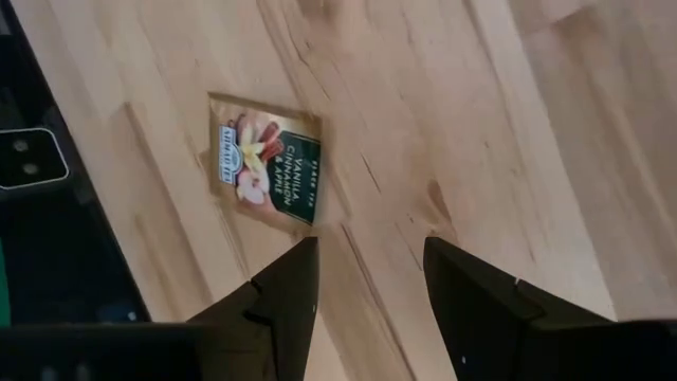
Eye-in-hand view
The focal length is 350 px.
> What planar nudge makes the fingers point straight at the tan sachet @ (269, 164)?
left by 50mm, then up by 5mm
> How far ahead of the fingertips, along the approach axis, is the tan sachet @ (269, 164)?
81mm
